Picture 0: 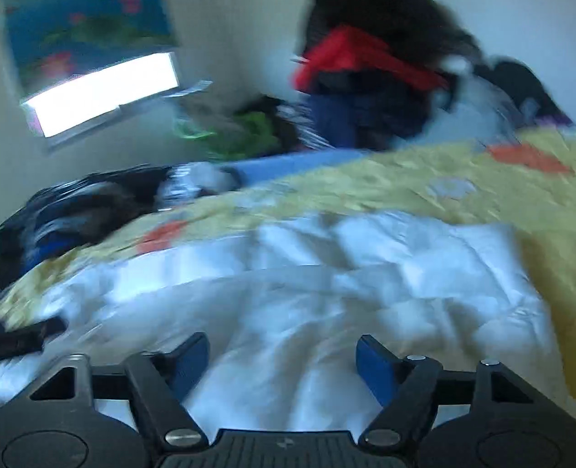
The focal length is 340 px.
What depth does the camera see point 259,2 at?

6.9 ft

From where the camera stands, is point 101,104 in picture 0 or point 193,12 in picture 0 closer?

point 101,104 in picture 0

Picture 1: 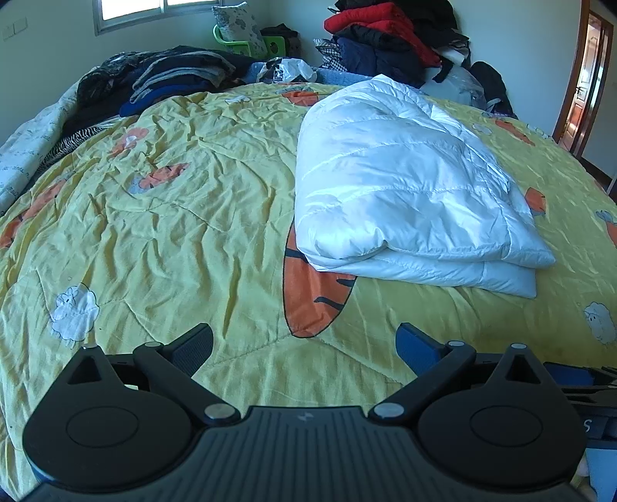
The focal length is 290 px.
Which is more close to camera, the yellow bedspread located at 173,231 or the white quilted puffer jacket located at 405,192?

the white quilted puffer jacket

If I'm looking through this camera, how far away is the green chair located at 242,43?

5.1 ft

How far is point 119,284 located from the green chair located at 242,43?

6.6 ft

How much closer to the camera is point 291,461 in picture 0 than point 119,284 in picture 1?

0.6 ft

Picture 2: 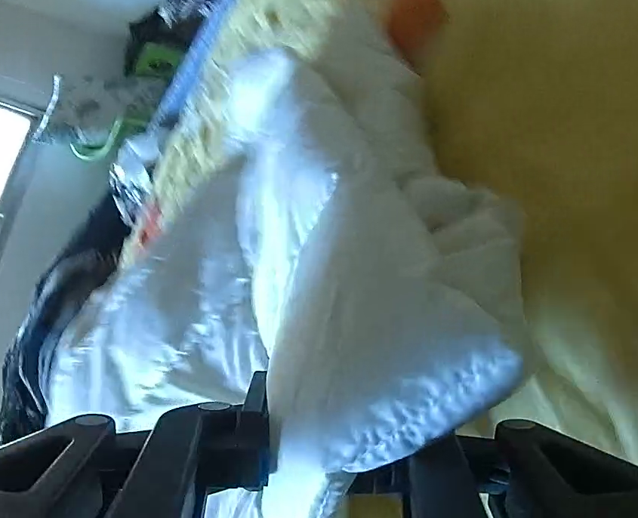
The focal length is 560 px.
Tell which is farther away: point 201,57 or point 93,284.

point 93,284

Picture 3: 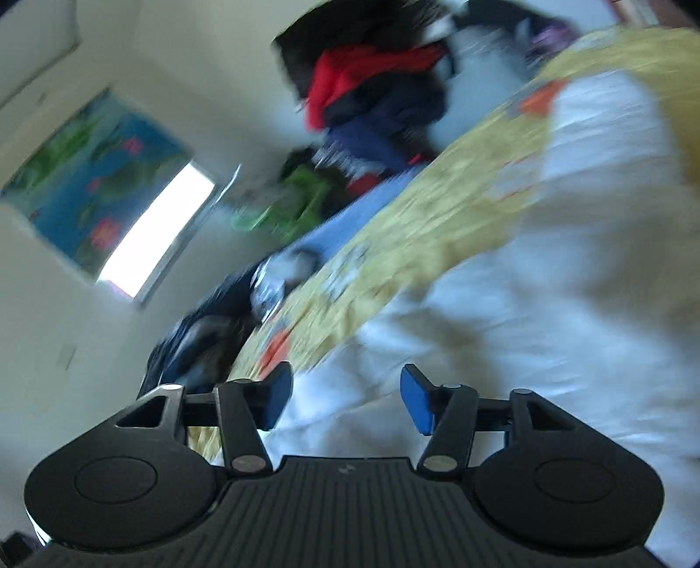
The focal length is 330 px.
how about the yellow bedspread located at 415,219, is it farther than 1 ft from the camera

yep

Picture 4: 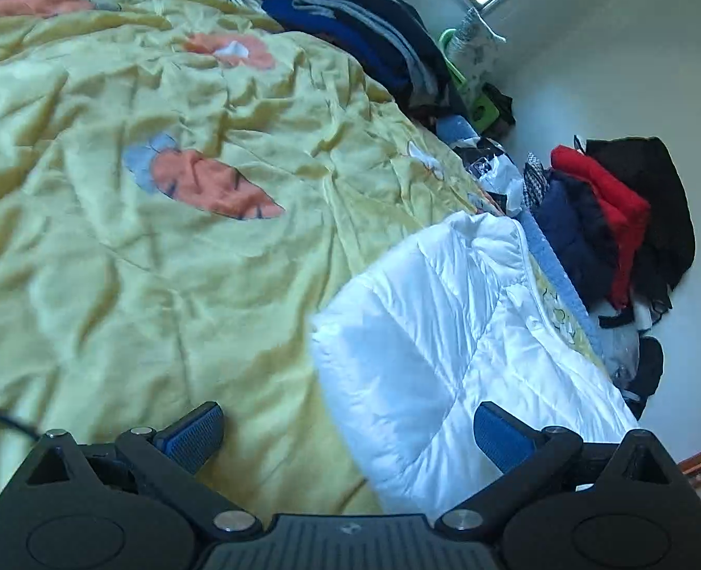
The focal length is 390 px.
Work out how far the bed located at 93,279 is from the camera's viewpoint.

0.4 ft

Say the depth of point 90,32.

0.7 ft

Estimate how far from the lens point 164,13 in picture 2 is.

5.2 ft

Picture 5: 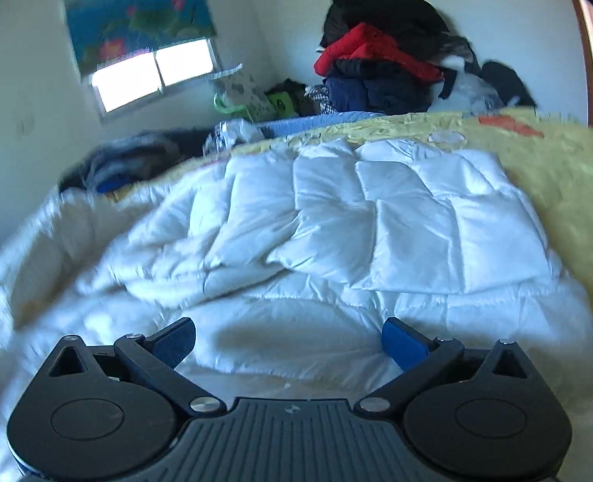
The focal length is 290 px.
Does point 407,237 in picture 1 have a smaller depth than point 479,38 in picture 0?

yep

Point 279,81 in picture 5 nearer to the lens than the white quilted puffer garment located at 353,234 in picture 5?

nope

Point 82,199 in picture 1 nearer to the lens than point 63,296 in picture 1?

nope

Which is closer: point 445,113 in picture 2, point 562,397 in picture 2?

point 562,397 in picture 2

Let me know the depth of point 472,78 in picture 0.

4.0 ft

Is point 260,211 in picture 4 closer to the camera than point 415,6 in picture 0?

yep

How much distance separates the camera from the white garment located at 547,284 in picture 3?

0.6 ft

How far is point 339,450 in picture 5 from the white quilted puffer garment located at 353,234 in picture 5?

0.4 ft

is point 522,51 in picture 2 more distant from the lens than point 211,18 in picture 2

nope

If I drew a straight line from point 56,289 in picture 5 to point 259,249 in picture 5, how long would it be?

0.9 ft

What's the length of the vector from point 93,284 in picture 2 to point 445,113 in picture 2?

2.7 ft

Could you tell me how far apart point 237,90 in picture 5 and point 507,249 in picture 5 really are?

7.0 ft

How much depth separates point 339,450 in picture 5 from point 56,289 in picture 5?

0.7 ft

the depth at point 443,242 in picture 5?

0.5 ft

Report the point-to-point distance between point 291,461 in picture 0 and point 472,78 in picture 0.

5.2 ft

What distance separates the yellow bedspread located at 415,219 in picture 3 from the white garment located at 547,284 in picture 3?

0.8 ft

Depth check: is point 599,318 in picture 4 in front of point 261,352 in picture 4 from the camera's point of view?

nope

